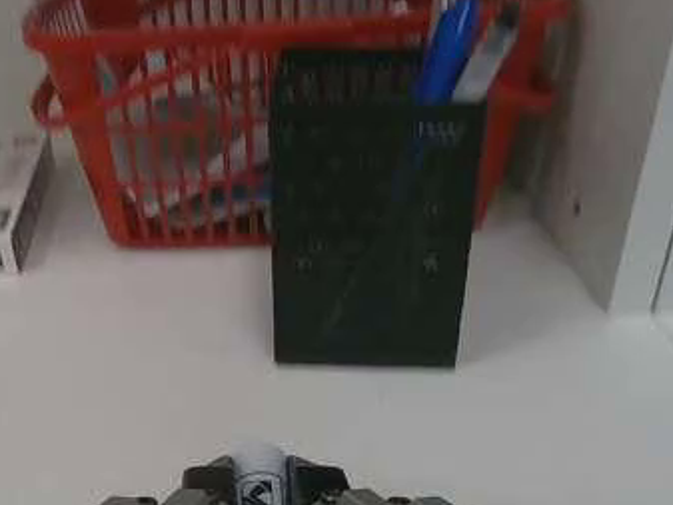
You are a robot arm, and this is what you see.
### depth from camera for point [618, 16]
About 33.9 cm

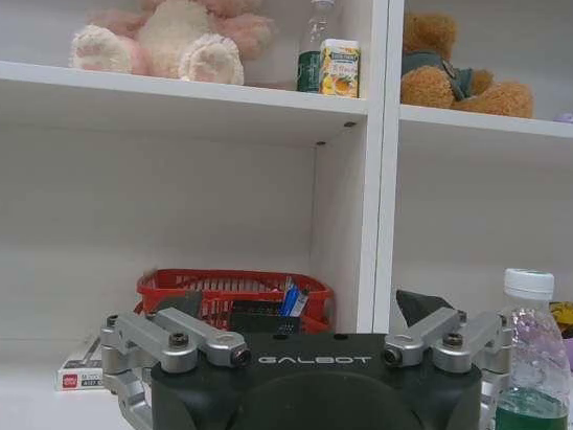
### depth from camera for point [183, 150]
About 65.4 cm

